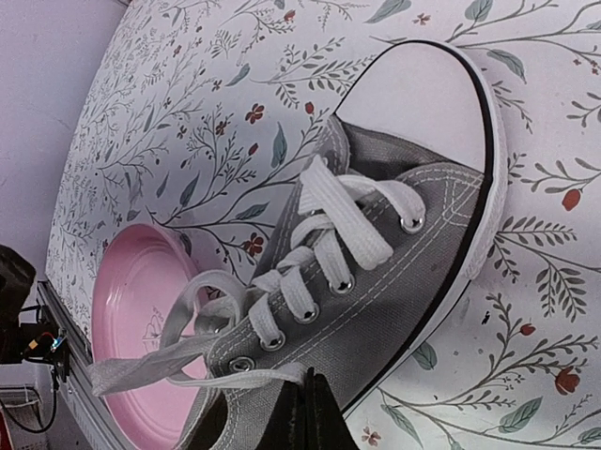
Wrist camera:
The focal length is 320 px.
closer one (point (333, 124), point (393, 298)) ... point (393, 298)
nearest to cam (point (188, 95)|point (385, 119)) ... point (385, 119)
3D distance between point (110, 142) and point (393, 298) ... 43.2 cm
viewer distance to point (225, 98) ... 24.5 cm
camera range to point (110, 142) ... 38.5 cm
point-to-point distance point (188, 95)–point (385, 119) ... 23.7 cm
